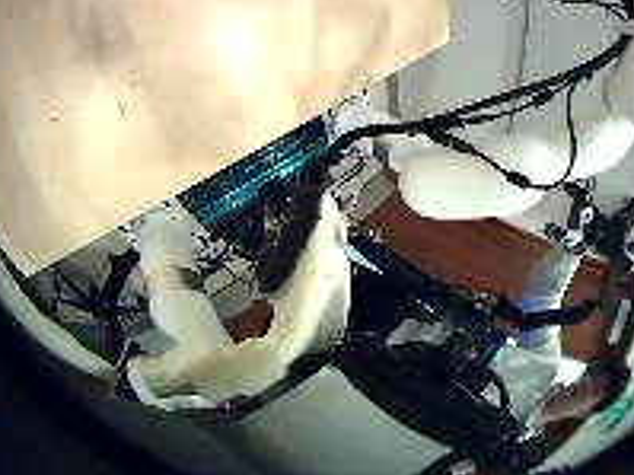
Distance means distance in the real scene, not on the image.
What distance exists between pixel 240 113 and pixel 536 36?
107.8 centimetres

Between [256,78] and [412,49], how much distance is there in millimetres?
388

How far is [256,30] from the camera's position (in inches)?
9.64

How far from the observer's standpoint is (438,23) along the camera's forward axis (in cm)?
39.1

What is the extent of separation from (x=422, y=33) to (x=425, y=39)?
0.99 inches

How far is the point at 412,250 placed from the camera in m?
1.586

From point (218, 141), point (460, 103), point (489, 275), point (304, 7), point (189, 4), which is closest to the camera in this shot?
point (189, 4)

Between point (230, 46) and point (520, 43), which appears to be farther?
point (520, 43)

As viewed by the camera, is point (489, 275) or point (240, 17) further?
point (489, 275)

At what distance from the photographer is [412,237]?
161.7cm

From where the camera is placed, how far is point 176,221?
447 mm

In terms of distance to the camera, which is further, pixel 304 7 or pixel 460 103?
pixel 460 103

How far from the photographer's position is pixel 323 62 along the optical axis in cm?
32.8

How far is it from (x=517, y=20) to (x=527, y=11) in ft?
0.200

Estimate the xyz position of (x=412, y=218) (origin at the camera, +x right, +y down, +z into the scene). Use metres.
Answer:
(0.633, -0.093, 1.665)

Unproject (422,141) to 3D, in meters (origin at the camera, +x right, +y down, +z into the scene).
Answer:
(0.172, -0.143, 0.359)

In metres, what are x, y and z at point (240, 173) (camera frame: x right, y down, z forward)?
(-0.147, -0.108, 0.470)

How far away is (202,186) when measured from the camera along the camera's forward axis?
0.446 metres

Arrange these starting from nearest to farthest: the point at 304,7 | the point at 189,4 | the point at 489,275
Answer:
the point at 189,4
the point at 304,7
the point at 489,275

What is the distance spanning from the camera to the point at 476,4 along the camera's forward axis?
514mm

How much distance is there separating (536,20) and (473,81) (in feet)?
1.506

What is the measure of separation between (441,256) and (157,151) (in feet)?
5.052

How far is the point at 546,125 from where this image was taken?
0.735 metres
